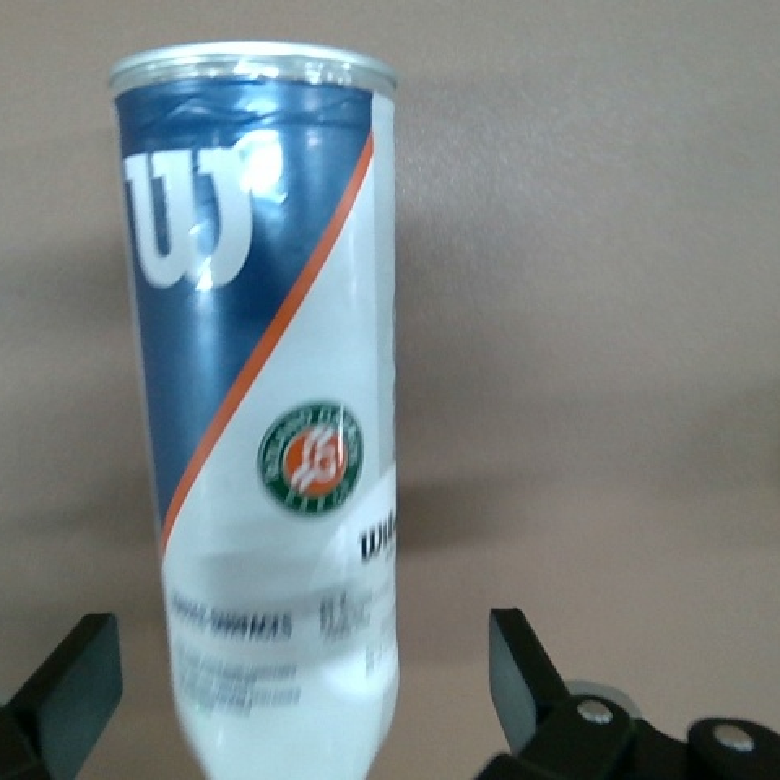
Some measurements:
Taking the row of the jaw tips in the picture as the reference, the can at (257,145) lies above it.
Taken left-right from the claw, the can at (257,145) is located 0.3 inches left.
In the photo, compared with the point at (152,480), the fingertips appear lower.
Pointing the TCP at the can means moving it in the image up.
